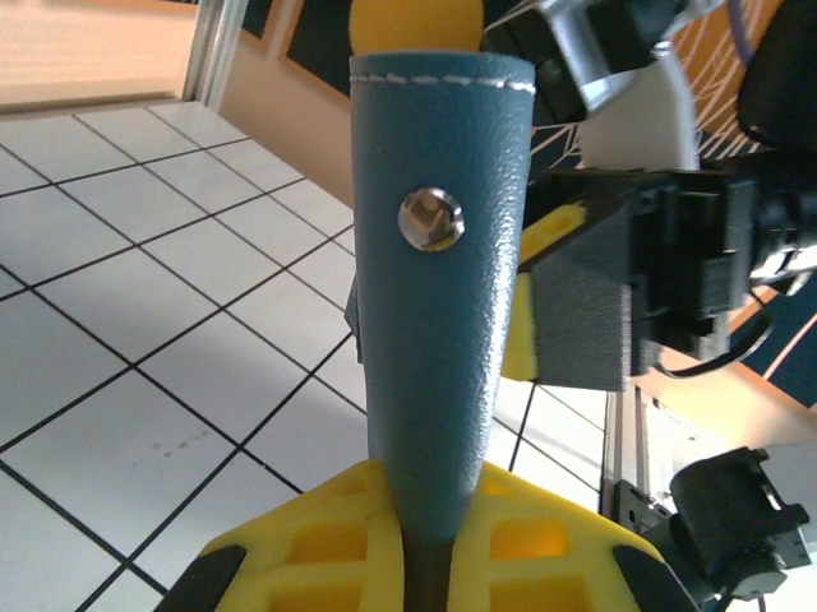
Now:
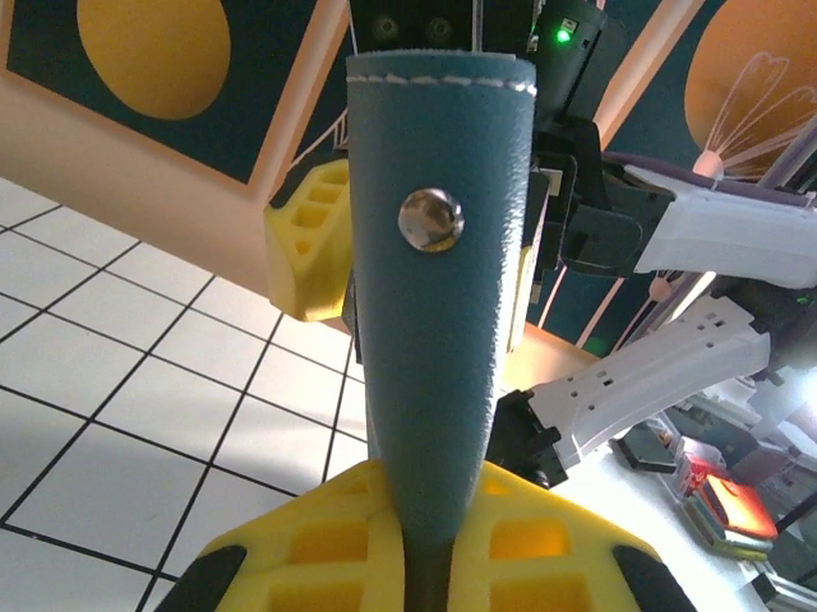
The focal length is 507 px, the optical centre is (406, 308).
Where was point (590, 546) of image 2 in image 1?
on the gripper
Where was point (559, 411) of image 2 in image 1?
[806, 487]
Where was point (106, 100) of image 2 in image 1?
hidden
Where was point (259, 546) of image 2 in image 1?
on the gripper
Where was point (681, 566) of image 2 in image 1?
out of view
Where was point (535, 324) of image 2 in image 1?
[760, 373]
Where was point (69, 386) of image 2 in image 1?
[298, 340]
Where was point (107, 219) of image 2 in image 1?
[337, 195]
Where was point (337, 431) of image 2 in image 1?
[522, 438]
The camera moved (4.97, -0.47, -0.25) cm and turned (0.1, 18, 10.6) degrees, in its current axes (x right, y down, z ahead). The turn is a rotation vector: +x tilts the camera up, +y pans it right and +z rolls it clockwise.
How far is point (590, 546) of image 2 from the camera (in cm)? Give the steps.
Same point in image 1: it moves with the camera, so can't triangulate
Depth ≈ 6.4 cm
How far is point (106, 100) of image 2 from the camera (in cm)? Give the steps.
Same point in image 1: hidden, so can't triangulate
Depth ≈ 62.4 cm
